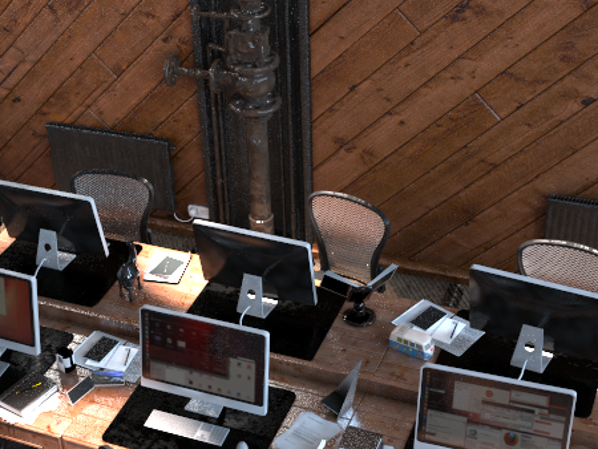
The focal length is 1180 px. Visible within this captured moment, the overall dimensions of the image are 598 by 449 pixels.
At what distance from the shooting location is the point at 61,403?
20.6 ft

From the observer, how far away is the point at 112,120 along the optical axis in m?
8.62

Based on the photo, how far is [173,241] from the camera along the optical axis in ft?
29.0

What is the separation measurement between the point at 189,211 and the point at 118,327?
2177mm

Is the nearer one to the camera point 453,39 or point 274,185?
point 453,39

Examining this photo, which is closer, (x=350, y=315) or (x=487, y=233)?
(x=350, y=315)

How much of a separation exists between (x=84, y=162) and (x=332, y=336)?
300 centimetres

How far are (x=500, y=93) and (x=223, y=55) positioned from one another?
6.32 feet

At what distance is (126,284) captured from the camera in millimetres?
7105

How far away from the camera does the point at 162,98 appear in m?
8.37

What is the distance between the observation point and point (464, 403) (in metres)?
5.62

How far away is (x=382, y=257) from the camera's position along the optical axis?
27.7ft

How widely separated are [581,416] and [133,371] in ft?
7.83

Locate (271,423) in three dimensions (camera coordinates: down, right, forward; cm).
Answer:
(103, -14, 610)

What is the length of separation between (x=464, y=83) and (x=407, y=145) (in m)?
0.62

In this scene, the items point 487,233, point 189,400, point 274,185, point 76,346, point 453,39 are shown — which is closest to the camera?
point 189,400

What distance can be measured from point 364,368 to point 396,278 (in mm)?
2008

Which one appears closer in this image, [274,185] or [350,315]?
[350,315]

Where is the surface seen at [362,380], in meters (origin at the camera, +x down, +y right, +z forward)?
(0.83, 0.33, 6.26)

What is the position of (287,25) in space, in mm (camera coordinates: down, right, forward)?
(-1296, -78, 7751)

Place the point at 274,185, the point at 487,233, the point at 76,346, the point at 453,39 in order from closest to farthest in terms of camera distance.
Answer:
the point at 76,346 < the point at 453,39 < the point at 487,233 < the point at 274,185

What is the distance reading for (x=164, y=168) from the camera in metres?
8.60

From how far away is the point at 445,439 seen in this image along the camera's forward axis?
5.72m
